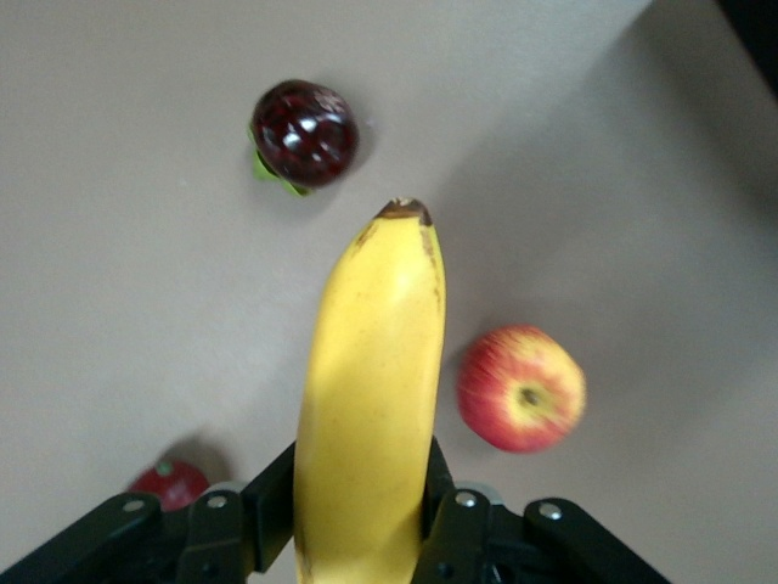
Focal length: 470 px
1. What's the grasp width for the dark fruit? Round it. Reply in plain English.
roughly 6 centimeters
2. How far is the dark fruit from where the picture was taken? Round it. Reply in plain English.
That's 25 centimeters.
3. What's the distance between the banana at (366, 402) and the dark fruit at (303, 134)? Round it. Reply in plain English.
It comes to 18 centimeters.
4. Quick one: depth of the banana? Round it. Reply in plain English.
Its depth is about 12 centimeters.
